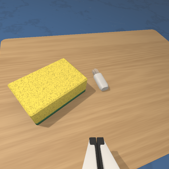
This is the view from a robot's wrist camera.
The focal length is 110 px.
The image puts the sponge at (48, 89) at a depth of 16.8 cm.
The sponge at (48, 89) and the plug at (100, 80) sit about 9.9 cm from each other.
The camera depth at the plug at (100, 80) is 22.0 cm.
Measured in 3D, the distance from the spot at (17, 133) to the spot at (163, 132) is 22.9 cm.
Comparing the spot at (165, 122) and the spot at (146, 17), the smaller distance from the camera belongs to the spot at (165, 122).
A straight line from the spot at (165, 122) to the spot at (146, 17) would be 46.2 cm long.
Seen from the camera, the spot at (164, 46) lies at a depth of 34.8 cm.
The z-distance from the camera to the spot at (104, 27) is 38.6 cm.
